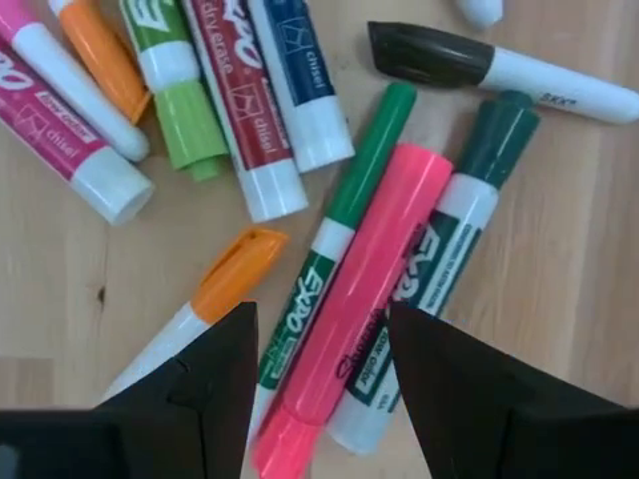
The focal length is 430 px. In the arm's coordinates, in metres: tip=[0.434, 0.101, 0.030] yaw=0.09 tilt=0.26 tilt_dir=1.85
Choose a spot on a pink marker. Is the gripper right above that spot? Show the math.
Pink marker: at (350, 305)
Where the gripper would land: (318, 291)
Error right in the picture ~ 0.011 m
Error up in the picture ~ -0.003 m
Picture right, in the arm's axes = (cos(yaw), sin(yaw)) = (cos(0.09), sin(0.09)) = (0.996, 0.090)
Picture up, in the arm's axes = (-sin(yaw), cos(yaw)) = (-0.090, 0.996)
Move = error right * picture right + error up * picture up = 0.011 * (0.996, 0.090) + (-0.003) * (-0.090, 0.996) = (0.011, -0.002) m
Goal = tip + move = (0.434, 0.101) + (0.011, -0.002) = (0.445, 0.099) m
Length of the move = sqrt(0.011**2 + (-0.002)**2) = 0.011 m
Lined up (within 0.02 m)? 0.011 < 0.02, so yes
